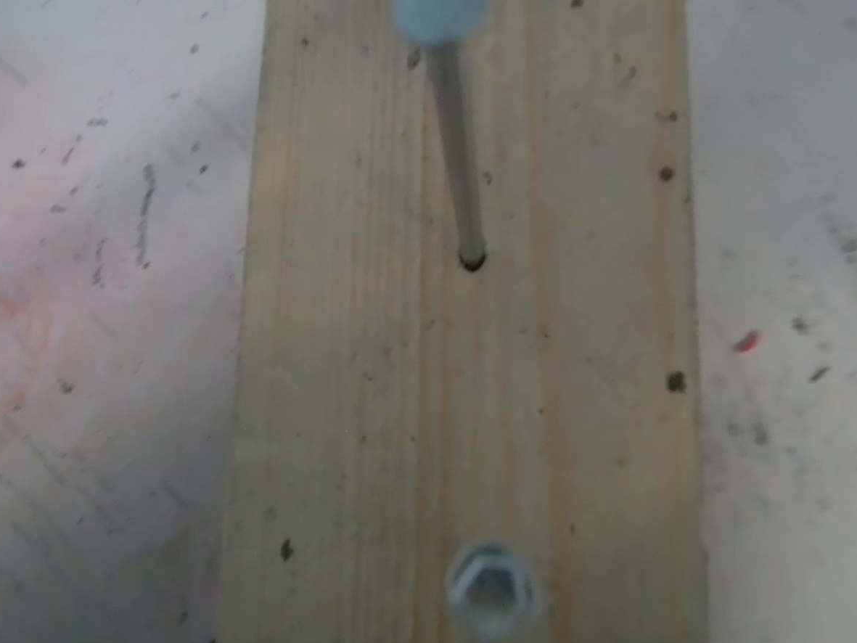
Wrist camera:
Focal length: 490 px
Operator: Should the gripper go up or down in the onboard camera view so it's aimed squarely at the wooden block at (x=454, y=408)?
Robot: up
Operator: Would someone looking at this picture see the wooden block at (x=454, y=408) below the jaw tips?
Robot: no
